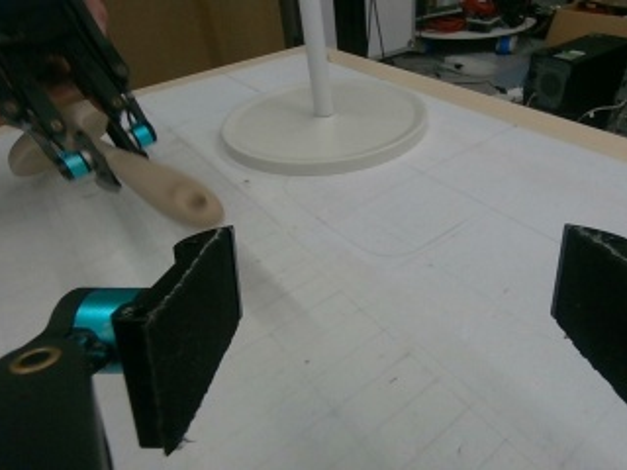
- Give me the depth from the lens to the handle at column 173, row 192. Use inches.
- ~9.0 inches.
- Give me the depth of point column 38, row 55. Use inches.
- ~10.7 inches.
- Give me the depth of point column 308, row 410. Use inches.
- ~7.7 inches.
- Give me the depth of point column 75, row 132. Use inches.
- ~10.9 inches.
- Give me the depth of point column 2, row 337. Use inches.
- ~10.2 inches.
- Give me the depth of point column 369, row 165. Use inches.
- ~14.3 inches.
